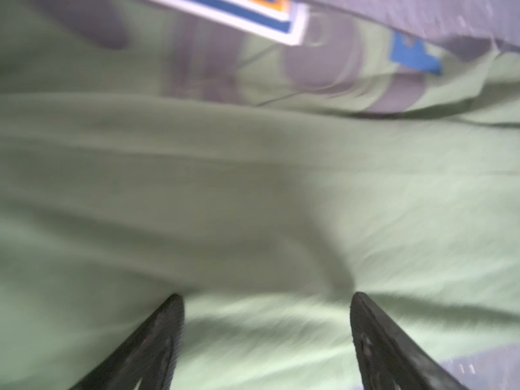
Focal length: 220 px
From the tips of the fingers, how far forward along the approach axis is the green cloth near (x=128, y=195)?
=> 0.7 in
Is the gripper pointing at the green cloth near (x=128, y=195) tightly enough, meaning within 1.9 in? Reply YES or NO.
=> NO
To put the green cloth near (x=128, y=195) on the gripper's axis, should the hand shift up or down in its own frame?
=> up
